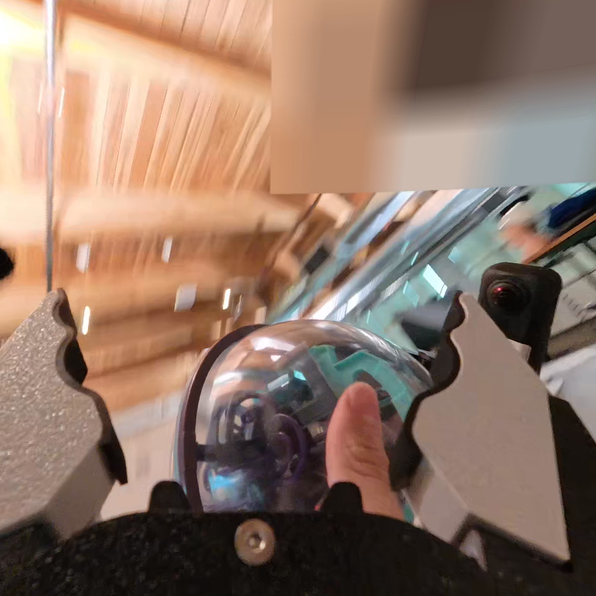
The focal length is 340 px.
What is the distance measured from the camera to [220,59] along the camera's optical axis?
2275 mm

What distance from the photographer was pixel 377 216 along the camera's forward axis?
4.132 metres

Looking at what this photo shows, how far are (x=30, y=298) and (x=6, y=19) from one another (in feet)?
8.040

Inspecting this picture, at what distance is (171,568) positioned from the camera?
4.4 centimetres

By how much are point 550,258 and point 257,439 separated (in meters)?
3.205

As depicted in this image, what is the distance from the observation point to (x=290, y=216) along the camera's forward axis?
3.995m

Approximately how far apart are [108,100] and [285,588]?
2858 mm

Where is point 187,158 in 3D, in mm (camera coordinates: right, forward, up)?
(-1001, 2941, 1231)

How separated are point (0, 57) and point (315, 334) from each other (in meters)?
2.581

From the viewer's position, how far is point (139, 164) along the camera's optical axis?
2700 mm

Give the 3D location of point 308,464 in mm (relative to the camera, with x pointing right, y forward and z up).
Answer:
(4, 152, -76)

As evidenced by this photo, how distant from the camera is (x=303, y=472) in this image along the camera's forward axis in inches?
5.93

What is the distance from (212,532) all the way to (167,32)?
2766mm

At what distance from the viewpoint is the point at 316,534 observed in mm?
50

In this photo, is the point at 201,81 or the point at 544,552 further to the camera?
the point at 201,81

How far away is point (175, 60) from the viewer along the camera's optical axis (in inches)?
75.20

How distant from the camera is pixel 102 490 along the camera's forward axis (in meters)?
0.062

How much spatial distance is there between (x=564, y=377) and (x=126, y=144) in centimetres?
297.2

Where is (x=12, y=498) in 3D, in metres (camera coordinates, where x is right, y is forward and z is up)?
(-0.050, 0.052, -0.035)
